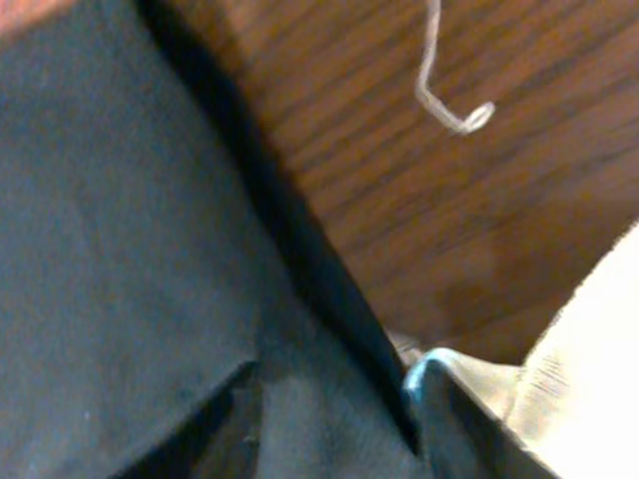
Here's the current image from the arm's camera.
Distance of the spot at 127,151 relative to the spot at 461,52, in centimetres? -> Around 6.9 centimetres.
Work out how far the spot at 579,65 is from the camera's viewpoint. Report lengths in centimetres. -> Around 6.6 centimetres.
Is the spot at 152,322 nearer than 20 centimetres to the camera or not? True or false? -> True.
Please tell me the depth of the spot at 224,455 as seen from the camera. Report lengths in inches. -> Around 2.6 inches.
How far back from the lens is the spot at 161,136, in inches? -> Around 3.5 inches.
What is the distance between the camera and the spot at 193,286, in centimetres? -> Around 9.9 centimetres.
